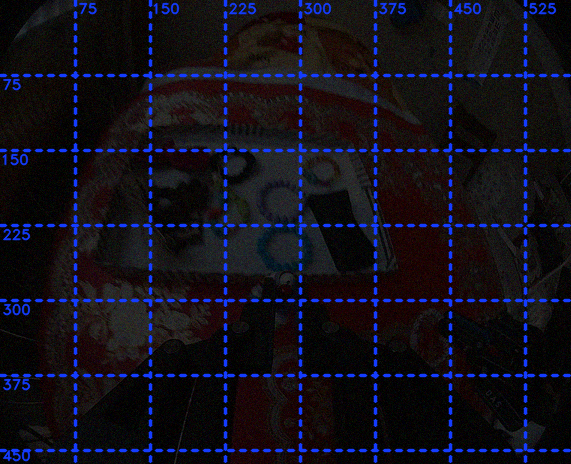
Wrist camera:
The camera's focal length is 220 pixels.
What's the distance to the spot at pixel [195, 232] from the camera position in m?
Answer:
0.229
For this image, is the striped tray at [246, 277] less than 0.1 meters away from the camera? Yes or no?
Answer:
no
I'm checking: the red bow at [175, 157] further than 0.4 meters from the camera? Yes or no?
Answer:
no
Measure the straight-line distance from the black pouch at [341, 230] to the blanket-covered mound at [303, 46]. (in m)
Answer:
0.495
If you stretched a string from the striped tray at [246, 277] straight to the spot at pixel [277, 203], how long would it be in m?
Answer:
0.119
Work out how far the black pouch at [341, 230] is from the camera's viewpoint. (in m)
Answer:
0.244
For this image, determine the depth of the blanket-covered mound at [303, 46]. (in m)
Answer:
0.405
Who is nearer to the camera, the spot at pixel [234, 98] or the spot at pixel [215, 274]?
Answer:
spot at pixel [215, 274]
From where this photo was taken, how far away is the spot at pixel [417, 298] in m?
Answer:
0.254
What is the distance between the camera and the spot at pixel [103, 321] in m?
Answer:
0.163
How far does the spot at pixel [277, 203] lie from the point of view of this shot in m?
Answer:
0.280
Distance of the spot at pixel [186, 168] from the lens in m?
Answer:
0.241
